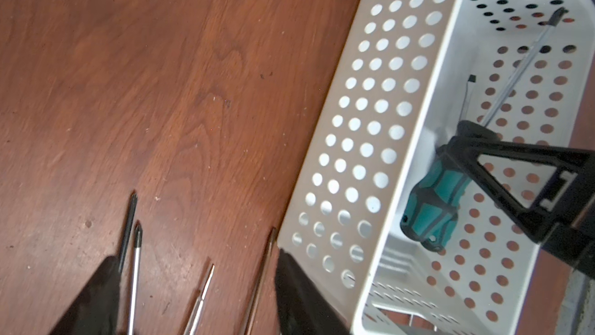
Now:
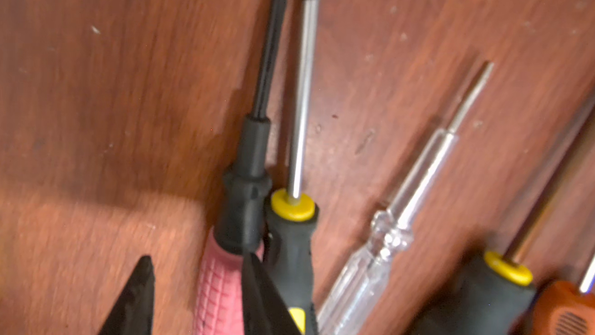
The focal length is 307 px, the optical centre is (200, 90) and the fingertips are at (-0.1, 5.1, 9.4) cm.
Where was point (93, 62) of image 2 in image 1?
[23, 284]
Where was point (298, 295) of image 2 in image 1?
out of view
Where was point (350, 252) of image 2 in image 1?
out of view
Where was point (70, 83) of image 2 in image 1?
[6, 297]
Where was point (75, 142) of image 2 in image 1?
[0, 334]
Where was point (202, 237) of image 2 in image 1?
out of view
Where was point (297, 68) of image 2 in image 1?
[132, 277]
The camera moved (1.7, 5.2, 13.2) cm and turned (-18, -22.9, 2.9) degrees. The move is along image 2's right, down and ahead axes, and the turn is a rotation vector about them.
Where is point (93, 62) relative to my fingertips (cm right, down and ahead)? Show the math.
In image 1: (23, 284)
Lens distortion: small, but non-square pixels can throw off triangulation
Estimated depth ≈ 9.5 cm
Right of the camera = (x - centre x) × depth / focal length = (93 - 200) × 9.5 / 307 = -3.3 cm
Down from the camera = (y - centre y) × depth / focal length = (62 - 90) × 9.5 / 307 = -0.9 cm
From the fingertips = (right, down, depth) - fingertips = (-3.3, -0.9, 9.5) - (-0.1, 5.1, 9.4) = (-3.2, -6.0, 0.1) cm
Between the fingers? no
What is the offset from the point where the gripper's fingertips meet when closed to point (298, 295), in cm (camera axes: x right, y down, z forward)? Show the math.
In image 1: out of view, so can't triangulate
Estimated depth ≈ 10.4 cm
Right of the camera ≈ 3.3 cm
Down from the camera ≈ 6.5 cm
From the fingertips = (right, down, depth) - fingertips = (3.3, 6.5, 10.4) - (-0.1, 5.1, 9.4) = (3.4, 1.4, 1.0) cm
Between the fingers? maybe
